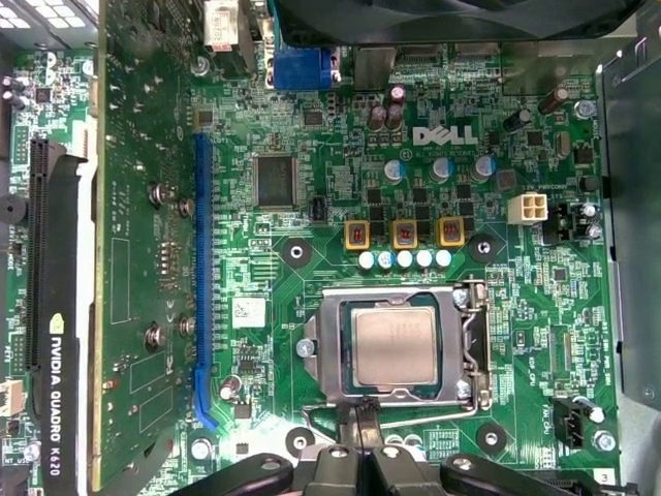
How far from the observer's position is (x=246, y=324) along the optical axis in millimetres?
163

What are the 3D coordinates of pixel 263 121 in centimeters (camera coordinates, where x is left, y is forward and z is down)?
(2.7, 16.8, -5.4)

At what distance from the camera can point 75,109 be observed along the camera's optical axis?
170 mm

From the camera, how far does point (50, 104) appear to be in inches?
6.69

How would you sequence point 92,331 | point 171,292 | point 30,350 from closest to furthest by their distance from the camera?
point 92,331, point 171,292, point 30,350

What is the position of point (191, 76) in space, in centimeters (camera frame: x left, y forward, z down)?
(5.7, 16.8, -7.3)

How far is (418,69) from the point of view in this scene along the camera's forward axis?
16.9 centimetres

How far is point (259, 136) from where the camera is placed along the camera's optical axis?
168 millimetres

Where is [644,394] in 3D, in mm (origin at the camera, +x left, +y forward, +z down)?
(-122, 157, 54)

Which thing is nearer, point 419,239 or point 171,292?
point 171,292

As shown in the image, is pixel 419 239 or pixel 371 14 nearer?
pixel 371 14

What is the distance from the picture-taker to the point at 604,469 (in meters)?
0.158

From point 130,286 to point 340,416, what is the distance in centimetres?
8.6

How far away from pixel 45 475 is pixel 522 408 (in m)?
0.156

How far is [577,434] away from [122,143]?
0.179 m

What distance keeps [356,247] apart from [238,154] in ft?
0.204

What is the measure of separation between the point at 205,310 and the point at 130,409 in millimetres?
54

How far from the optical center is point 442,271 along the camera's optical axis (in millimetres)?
163

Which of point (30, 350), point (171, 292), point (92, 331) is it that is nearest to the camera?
point (92, 331)

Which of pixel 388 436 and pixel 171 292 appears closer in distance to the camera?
pixel 171 292

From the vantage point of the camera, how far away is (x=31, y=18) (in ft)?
0.499

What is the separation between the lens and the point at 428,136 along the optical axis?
0.167 m
